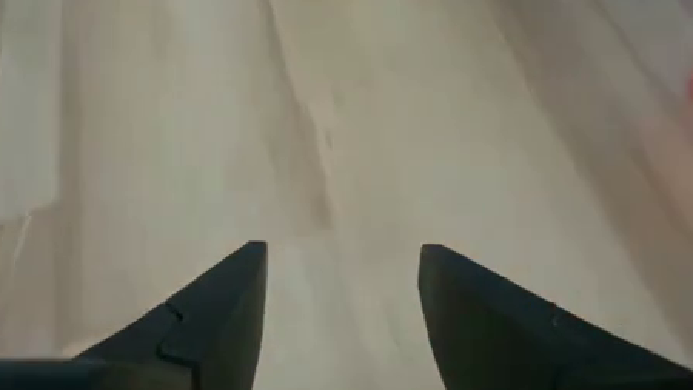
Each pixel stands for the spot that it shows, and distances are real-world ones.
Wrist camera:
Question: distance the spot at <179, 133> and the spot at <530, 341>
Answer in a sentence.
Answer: They're about 0.233 m apart.

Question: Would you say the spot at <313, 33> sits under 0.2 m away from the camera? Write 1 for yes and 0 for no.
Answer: 0

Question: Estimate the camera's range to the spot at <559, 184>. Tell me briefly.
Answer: Depth: 0.224 m.

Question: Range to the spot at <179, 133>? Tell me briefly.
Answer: Somewhere near 0.264 m.

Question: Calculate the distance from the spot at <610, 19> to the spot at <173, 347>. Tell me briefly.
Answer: Best guess: 0.270 m.

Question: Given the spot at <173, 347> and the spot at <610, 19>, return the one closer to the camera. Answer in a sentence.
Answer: I'd say the spot at <173, 347>.

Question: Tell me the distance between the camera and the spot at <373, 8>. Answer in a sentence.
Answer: That's 0.282 m.

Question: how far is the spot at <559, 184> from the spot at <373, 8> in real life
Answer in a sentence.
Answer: I'd say 0.139 m.

